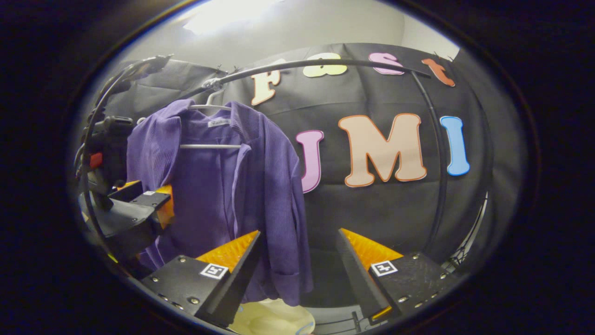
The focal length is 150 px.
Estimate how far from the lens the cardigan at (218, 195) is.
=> The depth is 25.0 cm.
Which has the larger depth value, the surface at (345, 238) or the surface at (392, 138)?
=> The surface at (392, 138) lies farther out.
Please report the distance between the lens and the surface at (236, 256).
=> Close to 8.7 cm.
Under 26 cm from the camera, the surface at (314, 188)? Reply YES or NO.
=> NO
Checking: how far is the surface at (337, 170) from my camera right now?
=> Depth: 55.7 cm.
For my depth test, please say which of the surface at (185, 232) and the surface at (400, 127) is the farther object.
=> The surface at (400, 127) is further away.
